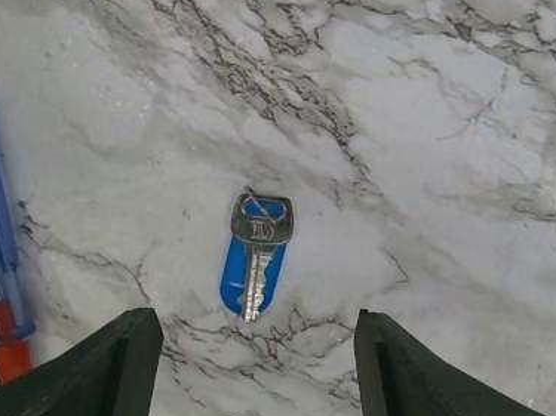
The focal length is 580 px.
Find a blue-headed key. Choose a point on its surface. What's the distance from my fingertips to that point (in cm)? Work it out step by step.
Where the fingertips would meet: pixel (255, 325), depth ≈ 14.9 cm
Blue-headed key: pixel (263, 218), depth ≈ 23.1 cm
Forward = object depth - fingertip depth = 23.1 - 14.9 = 8.2 cm
Right of the fingertips ≈ -0.1 cm
Down from the fingertips ≈ -3.2 cm
Straight-line distance = √(forward² + right² + down²) = √(8.2² + (-0.1)² + (-3.2)²) = 8.8 cm
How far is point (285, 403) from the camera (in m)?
0.251
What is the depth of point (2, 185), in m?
0.227
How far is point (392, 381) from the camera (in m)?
0.106
